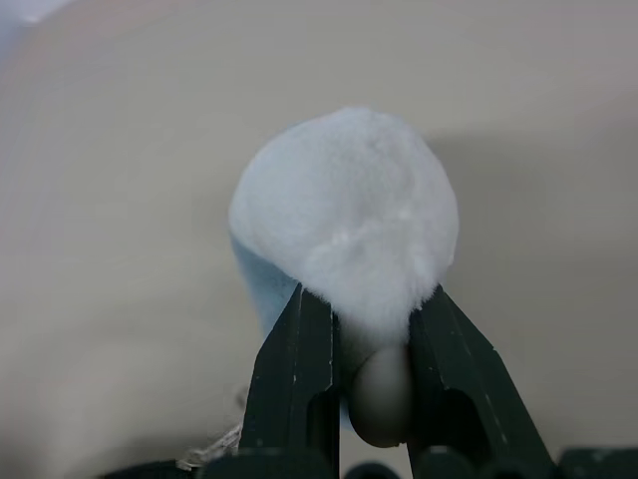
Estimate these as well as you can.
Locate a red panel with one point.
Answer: can't see any red panel
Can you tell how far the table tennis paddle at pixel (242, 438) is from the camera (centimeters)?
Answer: can't see any table tennis paddle
Depth estimate for the small white fluffy ball at pixel (349, 221), please. In centimeters, please.
Answer: 7.2
